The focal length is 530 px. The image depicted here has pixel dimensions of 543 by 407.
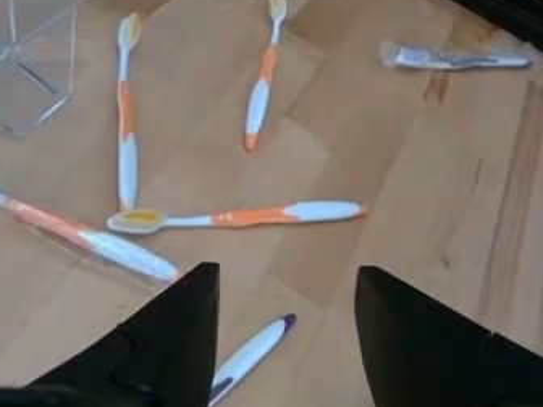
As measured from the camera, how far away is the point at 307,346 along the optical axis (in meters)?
0.321

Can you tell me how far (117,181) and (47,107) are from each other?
2.98 inches

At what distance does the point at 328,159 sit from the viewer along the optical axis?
0.410m

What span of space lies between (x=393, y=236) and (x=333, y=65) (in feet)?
0.574

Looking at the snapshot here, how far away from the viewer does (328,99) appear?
0.448 meters

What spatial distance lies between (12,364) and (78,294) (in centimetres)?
4.9

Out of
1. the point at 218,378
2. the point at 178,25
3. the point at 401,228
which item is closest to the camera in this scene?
the point at 218,378

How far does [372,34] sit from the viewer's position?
20.53 inches

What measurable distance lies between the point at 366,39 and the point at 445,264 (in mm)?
240

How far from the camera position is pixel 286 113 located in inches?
16.62

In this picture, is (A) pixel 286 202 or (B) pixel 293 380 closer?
(B) pixel 293 380

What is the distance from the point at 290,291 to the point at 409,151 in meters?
0.180

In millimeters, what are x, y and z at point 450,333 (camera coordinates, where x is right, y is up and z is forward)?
(25, -19, 76)

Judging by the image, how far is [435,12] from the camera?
22.95 inches

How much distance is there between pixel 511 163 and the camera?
482 millimetres

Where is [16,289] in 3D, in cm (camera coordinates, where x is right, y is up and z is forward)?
(-14.1, -4.8, 28.0)

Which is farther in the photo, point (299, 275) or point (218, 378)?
point (299, 275)

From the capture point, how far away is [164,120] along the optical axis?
37.7 centimetres

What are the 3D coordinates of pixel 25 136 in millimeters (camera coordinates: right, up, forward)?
(-162, 44, 332)

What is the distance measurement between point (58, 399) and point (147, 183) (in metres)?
0.318

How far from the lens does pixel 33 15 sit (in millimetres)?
391

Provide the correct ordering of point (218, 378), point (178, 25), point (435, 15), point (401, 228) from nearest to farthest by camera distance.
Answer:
1. point (218, 378)
2. point (401, 228)
3. point (178, 25)
4. point (435, 15)

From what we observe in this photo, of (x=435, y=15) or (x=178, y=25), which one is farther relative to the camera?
(x=435, y=15)
